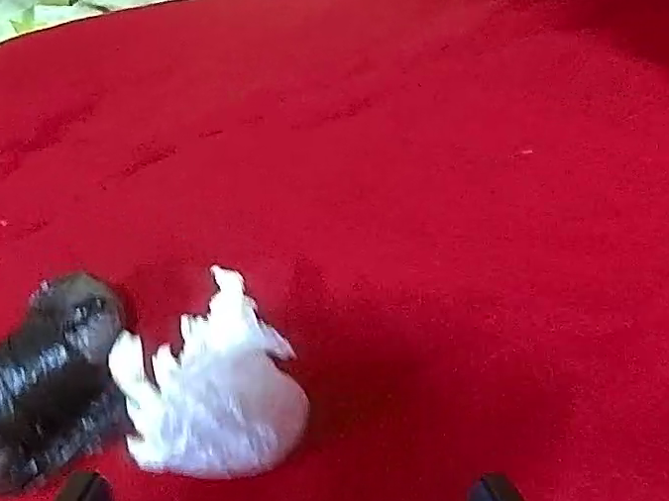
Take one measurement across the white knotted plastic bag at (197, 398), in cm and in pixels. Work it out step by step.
Physical size ~ 6.2 cm
Endpoints: (128, 447), (284, 338)
Apparent size = sqrt((284 - 128)**2 + (447 - 338)**2) = 190 px
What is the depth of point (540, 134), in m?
0.22
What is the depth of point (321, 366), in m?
0.21
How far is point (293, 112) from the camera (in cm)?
31.8
